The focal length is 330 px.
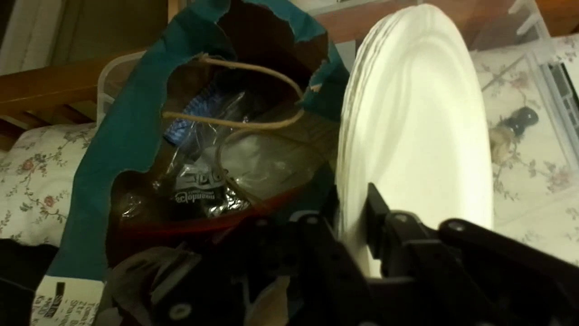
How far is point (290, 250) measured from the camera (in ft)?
0.40

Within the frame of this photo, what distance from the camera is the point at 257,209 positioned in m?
0.32

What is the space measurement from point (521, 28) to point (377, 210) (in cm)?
38.8

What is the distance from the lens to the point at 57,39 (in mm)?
1107

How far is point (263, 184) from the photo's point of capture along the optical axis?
33.2cm

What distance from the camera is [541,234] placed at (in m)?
0.54

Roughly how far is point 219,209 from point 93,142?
0.12 metres

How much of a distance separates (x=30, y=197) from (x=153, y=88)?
0.60 metres

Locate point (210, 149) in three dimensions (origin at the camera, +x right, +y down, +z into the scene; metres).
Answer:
(-0.086, -0.017, 0.350)

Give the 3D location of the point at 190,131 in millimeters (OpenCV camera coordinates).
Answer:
(-122, -41, 402)

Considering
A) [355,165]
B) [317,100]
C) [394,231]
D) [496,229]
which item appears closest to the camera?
[394,231]

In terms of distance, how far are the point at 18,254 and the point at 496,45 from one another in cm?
77.9

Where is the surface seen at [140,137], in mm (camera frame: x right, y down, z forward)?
(-118, -22, 259)

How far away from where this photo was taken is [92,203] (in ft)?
0.76

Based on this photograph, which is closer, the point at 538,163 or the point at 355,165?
the point at 355,165

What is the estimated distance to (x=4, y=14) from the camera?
994 millimetres

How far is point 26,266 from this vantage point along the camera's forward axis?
52.5 centimetres

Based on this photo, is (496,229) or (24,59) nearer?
(496,229)

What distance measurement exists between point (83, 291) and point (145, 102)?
14.3 centimetres

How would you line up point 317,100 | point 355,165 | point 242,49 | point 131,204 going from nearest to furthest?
point 355,165 < point 317,100 < point 242,49 < point 131,204

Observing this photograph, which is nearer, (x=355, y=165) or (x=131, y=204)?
(x=355, y=165)

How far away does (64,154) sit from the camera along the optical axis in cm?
70.1

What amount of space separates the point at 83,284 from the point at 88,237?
0.03 meters
